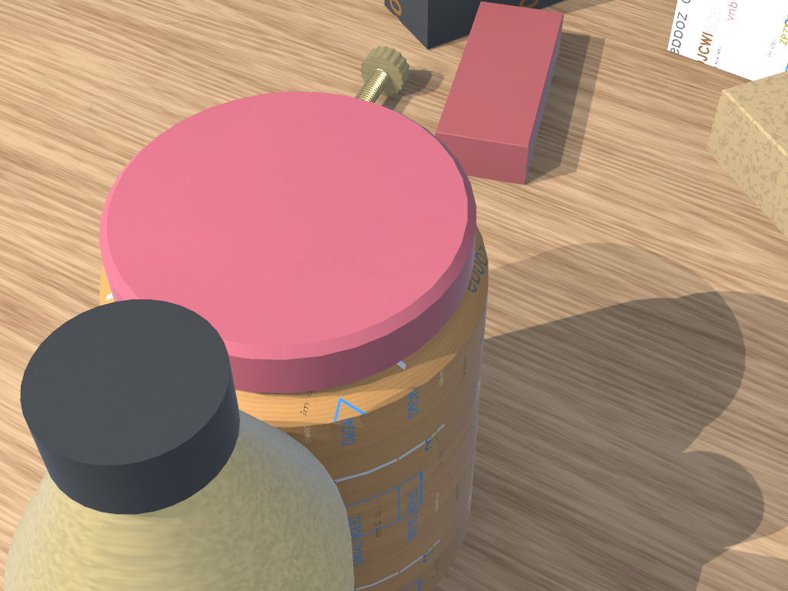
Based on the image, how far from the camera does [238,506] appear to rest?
0.583 feet

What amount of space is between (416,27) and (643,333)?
0.182 m

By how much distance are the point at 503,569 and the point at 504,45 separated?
22.3 centimetres

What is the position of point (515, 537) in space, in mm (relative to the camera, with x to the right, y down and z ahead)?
(36, 71, 336)

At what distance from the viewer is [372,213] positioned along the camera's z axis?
247 millimetres

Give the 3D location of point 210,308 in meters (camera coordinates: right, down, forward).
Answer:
(-0.037, 0.003, 0.230)

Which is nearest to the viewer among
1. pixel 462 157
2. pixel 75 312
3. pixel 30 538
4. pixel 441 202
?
pixel 30 538

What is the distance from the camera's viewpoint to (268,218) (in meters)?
0.246

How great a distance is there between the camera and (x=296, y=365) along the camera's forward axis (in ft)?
0.739

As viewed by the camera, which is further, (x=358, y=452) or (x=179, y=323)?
(x=358, y=452)

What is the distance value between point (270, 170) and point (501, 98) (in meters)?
0.201

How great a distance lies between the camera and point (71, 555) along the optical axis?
0.578 ft

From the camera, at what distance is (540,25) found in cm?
47.0

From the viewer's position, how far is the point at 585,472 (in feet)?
1.150

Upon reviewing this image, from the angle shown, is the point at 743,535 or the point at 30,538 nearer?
the point at 30,538

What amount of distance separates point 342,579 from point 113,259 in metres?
0.086

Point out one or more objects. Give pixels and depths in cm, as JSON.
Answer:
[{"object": "bolt", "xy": [382, 73], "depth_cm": 46.0}, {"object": "block", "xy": [501, 91], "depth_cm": 44.2}]

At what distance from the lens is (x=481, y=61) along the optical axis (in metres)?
0.454
